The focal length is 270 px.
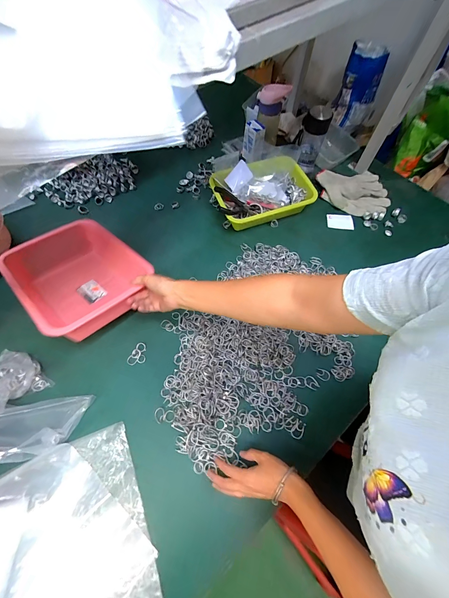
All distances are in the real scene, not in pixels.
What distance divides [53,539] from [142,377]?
29.7 centimetres

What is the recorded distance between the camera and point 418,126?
1.434 metres

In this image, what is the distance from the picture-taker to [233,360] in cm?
59.8

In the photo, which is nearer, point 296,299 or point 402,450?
point 402,450

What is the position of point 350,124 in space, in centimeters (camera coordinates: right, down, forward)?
(94.6, -131.2, 203.1)

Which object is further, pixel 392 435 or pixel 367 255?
pixel 367 255

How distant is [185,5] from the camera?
31.7 centimetres

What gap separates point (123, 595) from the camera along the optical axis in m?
0.440

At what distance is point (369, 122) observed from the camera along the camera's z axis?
1.982 meters

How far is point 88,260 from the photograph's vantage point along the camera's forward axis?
69.1cm

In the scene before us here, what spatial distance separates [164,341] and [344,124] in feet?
7.551

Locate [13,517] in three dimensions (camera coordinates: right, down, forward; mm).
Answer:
(-360, 373, 463)

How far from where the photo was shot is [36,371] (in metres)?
0.566

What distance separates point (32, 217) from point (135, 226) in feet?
0.893

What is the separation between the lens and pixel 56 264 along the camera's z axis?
0.653 meters

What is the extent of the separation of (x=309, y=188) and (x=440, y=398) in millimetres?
682

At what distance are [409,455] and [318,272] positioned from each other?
1.798ft

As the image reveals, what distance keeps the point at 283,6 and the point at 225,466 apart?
681 millimetres

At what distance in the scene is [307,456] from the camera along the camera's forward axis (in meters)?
0.540

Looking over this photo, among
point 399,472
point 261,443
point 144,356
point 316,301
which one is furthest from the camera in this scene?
point 144,356

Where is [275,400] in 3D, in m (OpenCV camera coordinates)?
(0.107, 0.214, 0.571)

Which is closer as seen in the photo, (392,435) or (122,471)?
(392,435)

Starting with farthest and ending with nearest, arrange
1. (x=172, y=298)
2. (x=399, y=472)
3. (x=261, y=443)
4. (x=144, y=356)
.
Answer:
(x=144, y=356)
(x=261, y=443)
(x=172, y=298)
(x=399, y=472)
